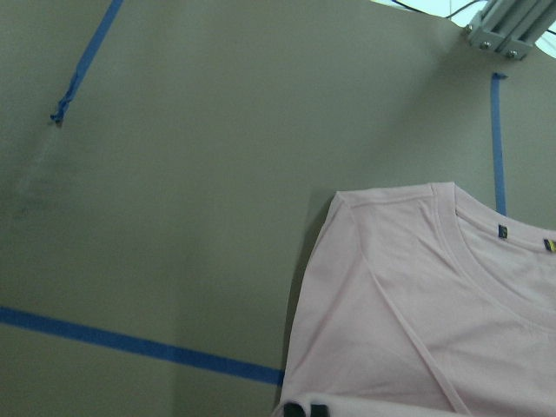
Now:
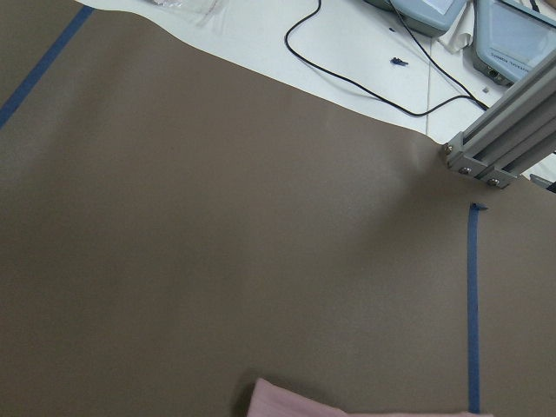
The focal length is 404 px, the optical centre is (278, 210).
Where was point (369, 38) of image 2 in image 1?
out of view
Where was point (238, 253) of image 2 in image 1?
[299, 118]
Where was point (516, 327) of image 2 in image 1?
[536, 168]
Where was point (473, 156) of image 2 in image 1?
[491, 30]
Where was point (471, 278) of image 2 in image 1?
[495, 132]
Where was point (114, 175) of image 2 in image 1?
[193, 65]
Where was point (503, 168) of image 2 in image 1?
[519, 38]
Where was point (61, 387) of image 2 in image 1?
[184, 210]
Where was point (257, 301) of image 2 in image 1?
[319, 151]
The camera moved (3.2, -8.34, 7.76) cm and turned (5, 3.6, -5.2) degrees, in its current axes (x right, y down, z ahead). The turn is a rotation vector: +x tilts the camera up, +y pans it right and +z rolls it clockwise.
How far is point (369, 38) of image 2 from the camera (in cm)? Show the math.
In image 1: out of view, so can't triangulate
Depth ≈ 64.2 cm
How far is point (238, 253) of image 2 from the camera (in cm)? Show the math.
In image 1: (299, 118)
Lens distortion: small
With the camera's turn undone = (299, 118) rotated by (-5, -3.6, 5.2) degrees = (280, 156)
Parallax in y = 156 − 253 = -97 px
Pixels from centre = 156 − 210 = -54 px
Depth = (focal length × move down − pixels from centre × move ahead) / parallax = (404 × (-8.34) − (-54) × 7.76) / (-97) = (-3369.36 − (-419.04)) / (-97) = -2950.32 / (-97) = 30.4 cm
